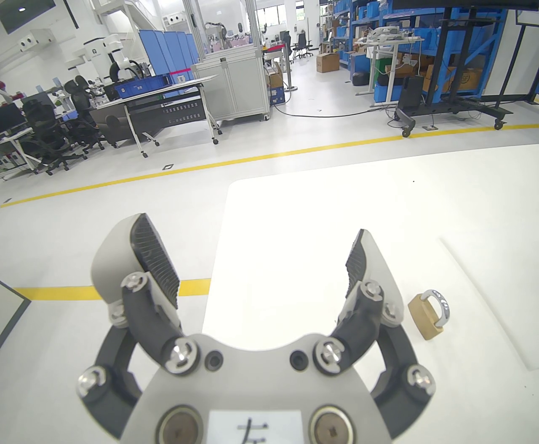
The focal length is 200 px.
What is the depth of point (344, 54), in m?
4.645
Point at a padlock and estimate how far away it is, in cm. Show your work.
Position in the image: (430, 314)
Edges: (421, 293), (440, 332)
Size in the image = sqrt((440 - 421)^2 + (332 - 293)^2) = 43 px
Real size ≈ 4.4 cm
Depth = focal length * real size / size in the image = 200 * 4.4 / 43 = 20.5 cm
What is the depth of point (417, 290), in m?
0.266
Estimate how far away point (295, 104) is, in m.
3.210
